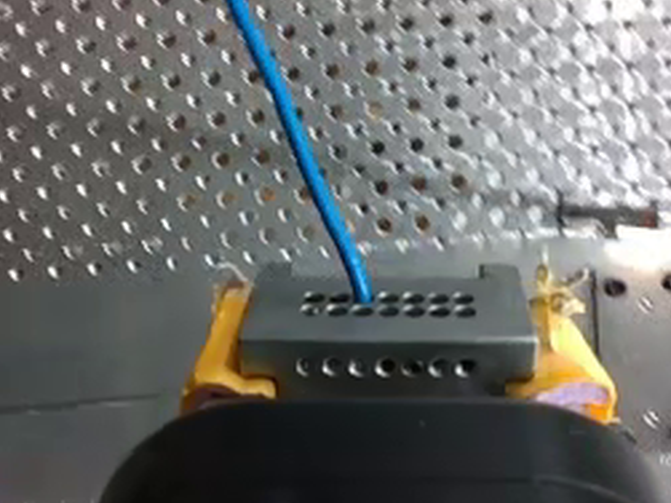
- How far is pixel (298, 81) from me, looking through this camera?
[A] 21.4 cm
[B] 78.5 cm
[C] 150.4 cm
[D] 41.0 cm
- [D] 41.0 cm
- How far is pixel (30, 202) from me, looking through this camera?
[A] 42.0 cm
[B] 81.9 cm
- [A] 42.0 cm
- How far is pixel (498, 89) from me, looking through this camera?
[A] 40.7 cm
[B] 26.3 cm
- [A] 40.7 cm
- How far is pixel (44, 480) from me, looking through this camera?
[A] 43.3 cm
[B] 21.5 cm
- [A] 43.3 cm
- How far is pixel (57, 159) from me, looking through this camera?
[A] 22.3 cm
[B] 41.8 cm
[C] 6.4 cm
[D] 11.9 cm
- [B] 41.8 cm
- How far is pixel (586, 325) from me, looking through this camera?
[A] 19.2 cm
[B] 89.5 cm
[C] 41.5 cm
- [C] 41.5 cm
